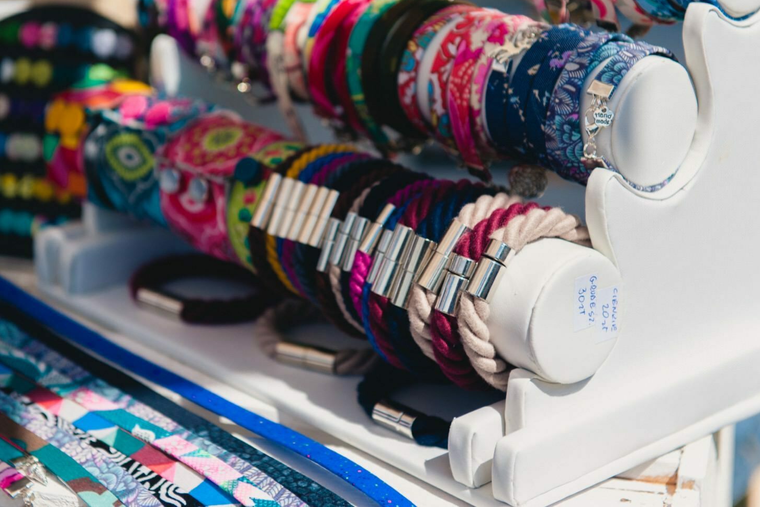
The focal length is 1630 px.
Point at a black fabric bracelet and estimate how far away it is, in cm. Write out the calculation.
Position in the image: (197, 307)
Edge pixels: (130, 279), (271, 302)
Span in the image = √((271 - 130)² + (302 - 279)²) = 143 px
Actual span ≈ 6.6 cm
Depth = focal length · actual span / span in the image = 1630 · 6.6 / 143 = 75.2 cm
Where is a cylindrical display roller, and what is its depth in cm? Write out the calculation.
Position in the image: (556, 310)
Edge pixels: (546, 379), (567, 242)
Span in the image = √((567 - 546)² + (379 - 242)²) = 139 px
Actual span ≈ 4.9 cm
Depth = focal length · actual span / span in the image = 1630 · 4.9 / 139 = 57.5 cm
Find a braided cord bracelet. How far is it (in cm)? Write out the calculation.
Position in the image: (389, 313)
Edge pixels: (391, 363), (423, 180)
Span in the image = √((423 - 391)² + (363 - 180)²) = 186 px
Actual span ≈ 7.0 cm
Depth = focal length · actual span / span in the image = 1630 · 7.0 / 186 = 61.3 cm
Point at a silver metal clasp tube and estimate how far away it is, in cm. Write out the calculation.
Position in the image: (440, 256)
Edge pixels: (424, 288), (460, 220)
Span in the image = √((460 - 424)² + (288 - 220)²) = 77 px
Actual span ≈ 2.8 cm
Depth = focal length · actual span / span in the image = 1630 · 2.8 / 77 = 59.3 cm
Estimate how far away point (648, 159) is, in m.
0.584
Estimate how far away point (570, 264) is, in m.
0.568
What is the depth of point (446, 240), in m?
0.595
